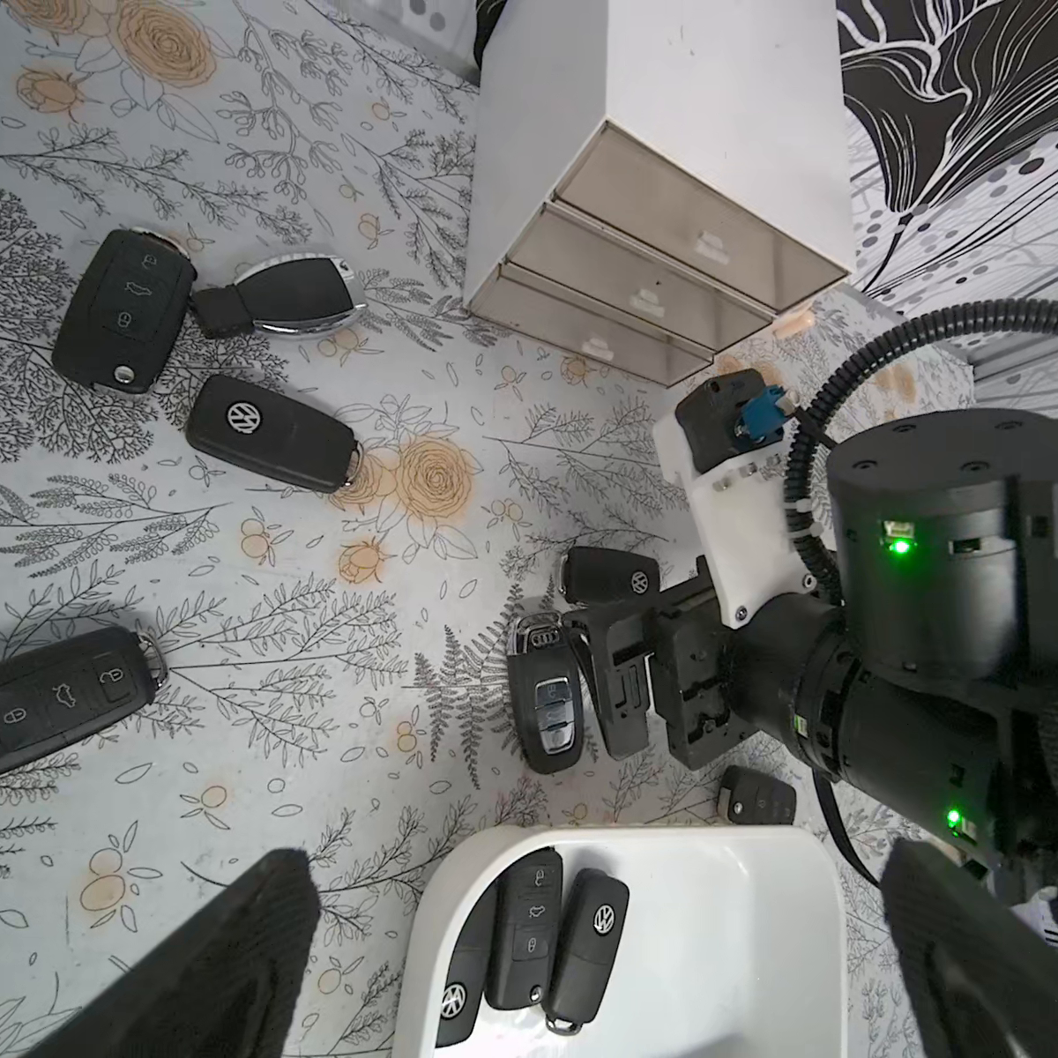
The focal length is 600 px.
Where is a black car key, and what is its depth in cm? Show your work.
Position in the image: (0, 718)
Opposite edges: (8, 659), (46, 753)
Apparent size = sqrt((46 - 8)^2 + (753 - 659)^2) = 101 px
Real size ≈ 3.3 cm
Depth = focal length * real size / apparent size = 600 * 3.3 / 101 = 19.6 cm
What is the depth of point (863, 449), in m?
0.176
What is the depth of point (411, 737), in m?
0.289
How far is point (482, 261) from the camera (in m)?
0.320
